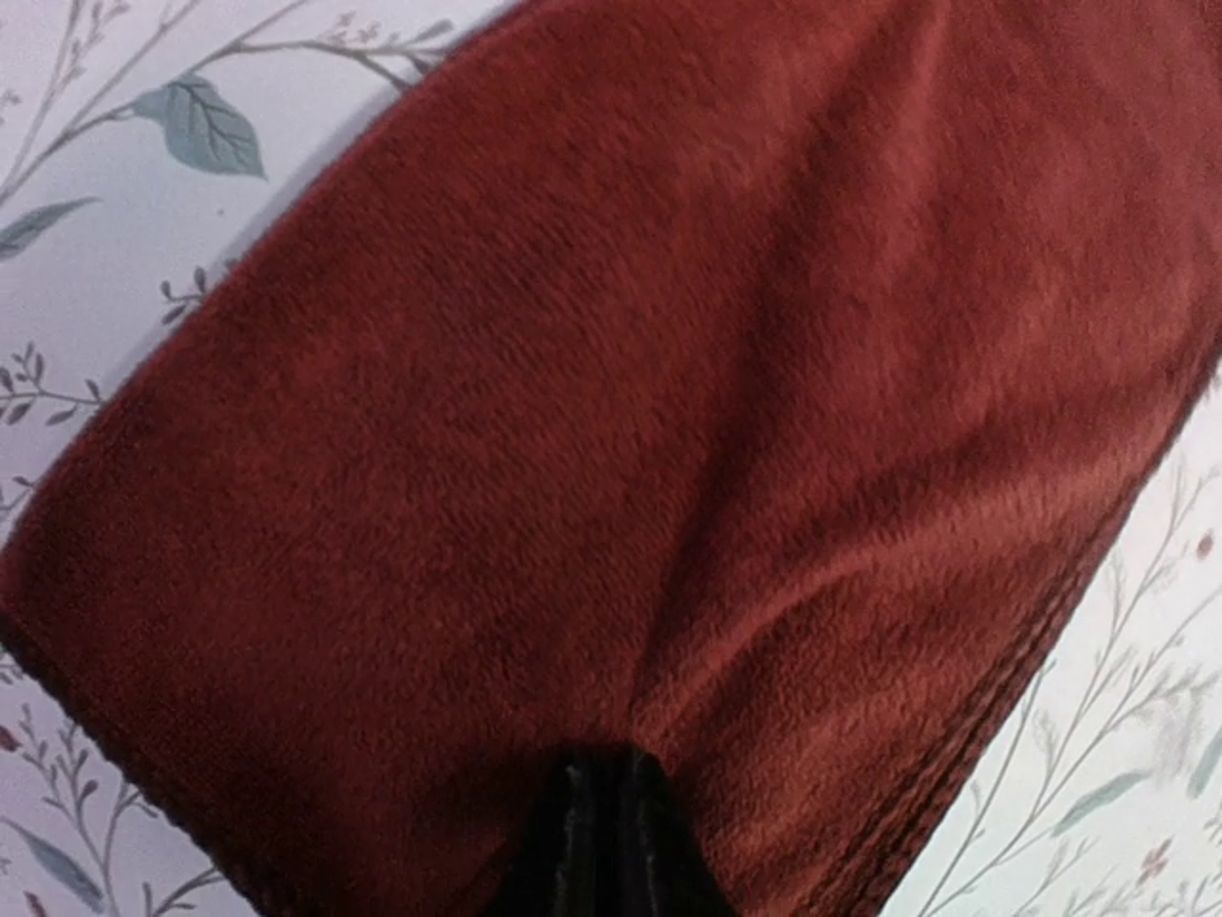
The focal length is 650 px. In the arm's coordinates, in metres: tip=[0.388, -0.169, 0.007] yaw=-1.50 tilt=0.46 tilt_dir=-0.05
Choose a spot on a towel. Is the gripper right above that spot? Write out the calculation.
Towel: pixel (701, 392)
Spot straight below the gripper: (607, 778)
Gap right in the image ~ 0.013 m
Gap up in the image ~ 0.060 m
Image right, in the arm's axes = (cos(yaw), sin(yaw)) = (cos(-1.50), sin(-1.50)) = (0.071, -0.997)
Image up, in the arm's axes = (-sin(yaw), cos(yaw)) = (0.997, 0.071)
Move = gap right * image right + gap up * image up = 0.013 * (0.071, -0.997) + 0.060 * (0.997, 0.071) = (0.061, -0.009) m
Goal = tip + move = (0.388, -0.169) + (0.061, -0.009) = (0.449, -0.178) m
Length of the move = sqrt(0.061**2 + (-0.009)**2) = 0.062 m
Lined up (within 0.02 m)? 0.062 >= 0.02, so no
